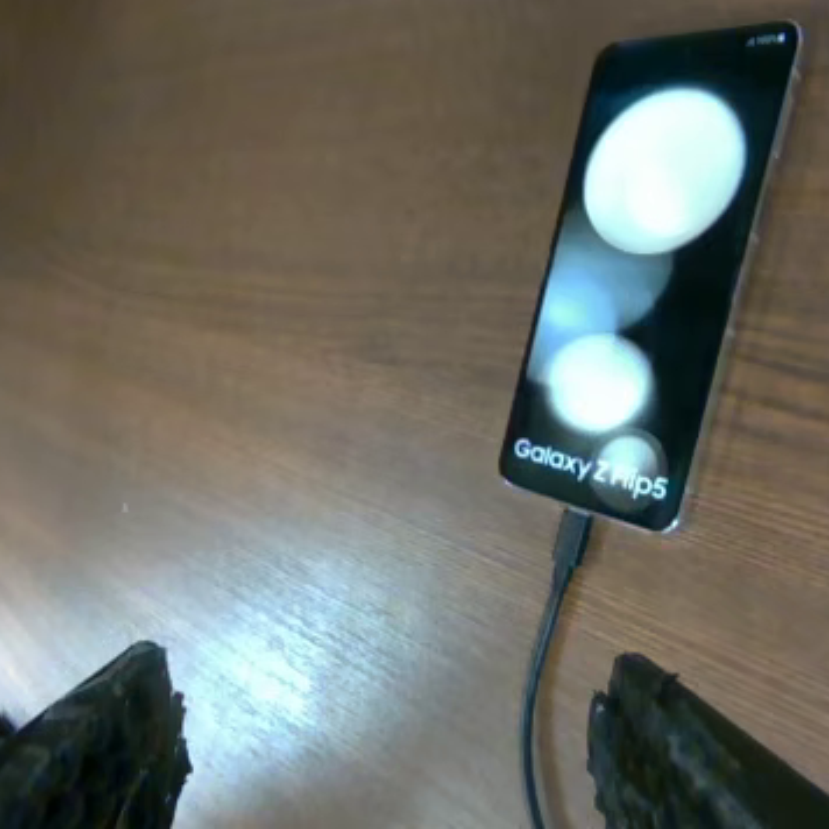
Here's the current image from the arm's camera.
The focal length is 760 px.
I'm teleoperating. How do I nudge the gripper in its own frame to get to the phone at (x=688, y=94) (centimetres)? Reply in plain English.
9.8 cm right, 6.2 cm up and 20.3 cm forward to get there.
